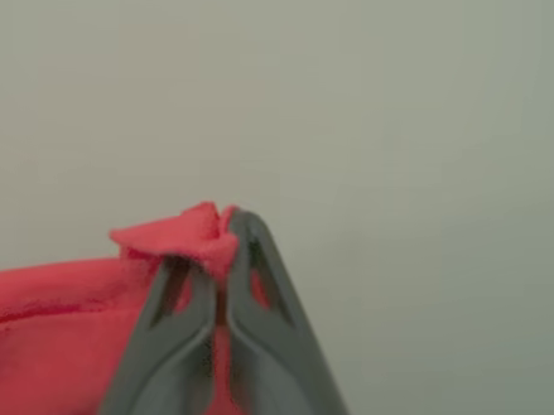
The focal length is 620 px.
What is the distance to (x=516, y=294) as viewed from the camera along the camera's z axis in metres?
0.53

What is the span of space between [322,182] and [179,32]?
149 millimetres

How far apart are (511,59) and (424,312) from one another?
0.21 meters

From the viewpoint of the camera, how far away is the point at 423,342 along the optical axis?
0.54m

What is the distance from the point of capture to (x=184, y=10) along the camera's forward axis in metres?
0.39

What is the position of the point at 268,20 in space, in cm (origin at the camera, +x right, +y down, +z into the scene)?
(-0.6, -12.1, 40.4)

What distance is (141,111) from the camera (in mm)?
418

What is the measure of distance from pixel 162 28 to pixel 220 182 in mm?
117

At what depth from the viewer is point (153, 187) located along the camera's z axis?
0.44 m

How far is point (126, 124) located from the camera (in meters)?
0.42

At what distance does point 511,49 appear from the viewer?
17.27 inches

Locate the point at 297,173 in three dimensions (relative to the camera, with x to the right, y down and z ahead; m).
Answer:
(0.014, -0.025, 0.455)

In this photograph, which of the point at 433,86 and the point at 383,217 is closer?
the point at 433,86

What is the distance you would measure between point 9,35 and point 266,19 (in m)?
0.17

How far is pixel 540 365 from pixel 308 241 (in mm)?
245

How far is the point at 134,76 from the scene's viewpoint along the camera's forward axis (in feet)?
1.33

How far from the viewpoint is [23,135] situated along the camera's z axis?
413 millimetres

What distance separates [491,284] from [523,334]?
63 mm

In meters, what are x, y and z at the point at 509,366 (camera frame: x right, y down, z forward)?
(0.196, 0.135, 0.565)
